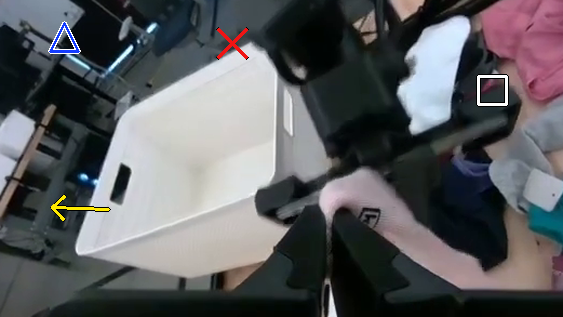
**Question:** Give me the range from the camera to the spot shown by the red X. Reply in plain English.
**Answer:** Depth: 2.95 m.

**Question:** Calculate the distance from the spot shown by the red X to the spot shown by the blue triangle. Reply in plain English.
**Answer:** Estimated: 2.41 m.

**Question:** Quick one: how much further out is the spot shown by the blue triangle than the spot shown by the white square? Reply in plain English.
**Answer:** Just about 3.88 m.

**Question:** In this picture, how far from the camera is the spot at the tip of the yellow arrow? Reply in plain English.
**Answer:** The camera is 3.02 m from the spot at the tip of the yellow arrow.

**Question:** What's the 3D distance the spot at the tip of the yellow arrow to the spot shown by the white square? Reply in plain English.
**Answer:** Around 3.53 m, point to point.

